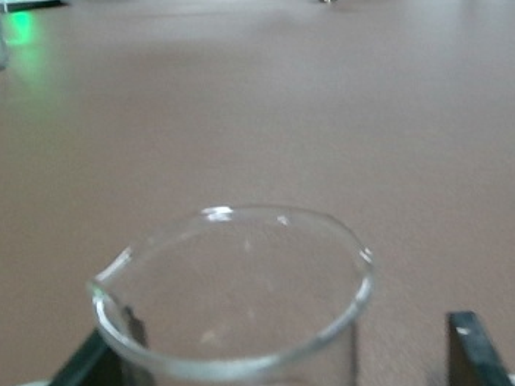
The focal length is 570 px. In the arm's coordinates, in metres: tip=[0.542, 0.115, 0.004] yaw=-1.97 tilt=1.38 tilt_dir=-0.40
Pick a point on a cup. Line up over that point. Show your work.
Cup: pixel (228, 313)
Spot straight below the gripper: (293, 323)
Offset right in the image ≈ -0.018 m
Offset up in the image ≈ -0.002 m
Image right, in the arm's axes = (cos(yaw), sin(yaw)) = (cos(-1.97), sin(-1.97)) = (-0.389, -0.921)
Image up, in the arm's axes = (-sin(yaw), cos(yaw)) = (0.921, -0.389)
Move = offset right · image right + offset up · image up = -0.018 · (-0.389, -0.921) + (-0.002) · (0.921, -0.389) = (0.005, 0.017) m
Target = tip + move = (0.542, 0.115) + (0.005, 0.017) = (0.547, 0.132) m
Distance to move = √(0.005² + 0.017²) = 0.018 m
Lined up before moving (within 0.02 m)? 0.018 < 0.02, so yes
